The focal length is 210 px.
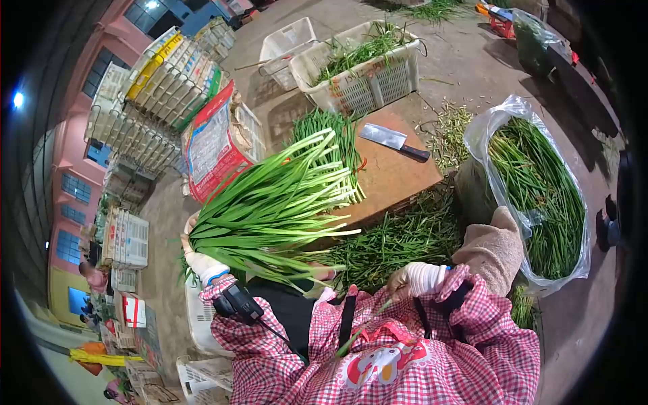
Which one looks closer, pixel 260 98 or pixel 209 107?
pixel 209 107

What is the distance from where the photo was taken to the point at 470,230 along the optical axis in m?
0.52

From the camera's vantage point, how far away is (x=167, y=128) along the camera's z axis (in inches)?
53.28

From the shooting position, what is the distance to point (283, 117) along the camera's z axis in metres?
1.49

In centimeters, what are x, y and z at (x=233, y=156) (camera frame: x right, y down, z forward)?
(-39.9, -19.6, 92.4)

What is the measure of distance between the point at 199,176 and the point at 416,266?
1.06 m

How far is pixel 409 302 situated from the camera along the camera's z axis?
438mm

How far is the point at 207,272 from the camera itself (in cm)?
30.1

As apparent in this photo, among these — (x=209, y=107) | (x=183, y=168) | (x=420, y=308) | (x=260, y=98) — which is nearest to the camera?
(x=420, y=308)

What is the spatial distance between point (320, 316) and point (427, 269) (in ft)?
0.98

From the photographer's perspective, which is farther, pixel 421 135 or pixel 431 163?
pixel 421 135

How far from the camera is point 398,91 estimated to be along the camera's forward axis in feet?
3.33

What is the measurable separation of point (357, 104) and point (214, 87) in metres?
1.17

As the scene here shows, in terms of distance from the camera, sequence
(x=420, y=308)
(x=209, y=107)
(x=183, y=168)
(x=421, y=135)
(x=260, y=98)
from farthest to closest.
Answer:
(x=260, y=98) → (x=209, y=107) → (x=183, y=168) → (x=421, y=135) → (x=420, y=308)

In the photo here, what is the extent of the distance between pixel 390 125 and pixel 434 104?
0.54 meters

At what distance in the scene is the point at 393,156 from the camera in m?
0.65

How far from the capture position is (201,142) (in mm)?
1033

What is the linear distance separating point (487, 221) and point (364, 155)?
1.578 feet

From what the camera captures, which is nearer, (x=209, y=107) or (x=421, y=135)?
(x=421, y=135)

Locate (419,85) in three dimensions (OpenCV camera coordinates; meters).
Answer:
(0.628, -0.690, 1.024)

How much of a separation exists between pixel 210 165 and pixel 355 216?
2.523ft

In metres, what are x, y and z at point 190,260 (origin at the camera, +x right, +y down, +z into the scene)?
(-0.237, 0.117, 0.325)

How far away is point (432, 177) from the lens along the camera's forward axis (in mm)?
568
